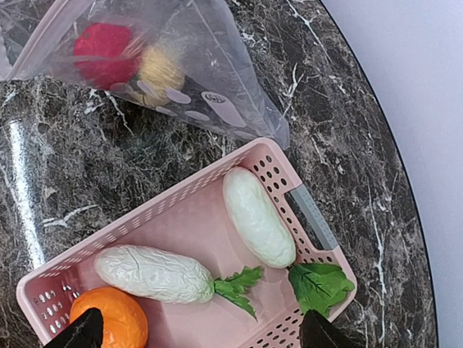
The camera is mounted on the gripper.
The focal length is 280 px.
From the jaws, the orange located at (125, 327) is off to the left as seen in the photo.
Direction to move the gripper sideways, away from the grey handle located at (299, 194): left.
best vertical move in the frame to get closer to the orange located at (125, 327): down
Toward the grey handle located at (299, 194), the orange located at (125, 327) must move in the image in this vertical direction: up.
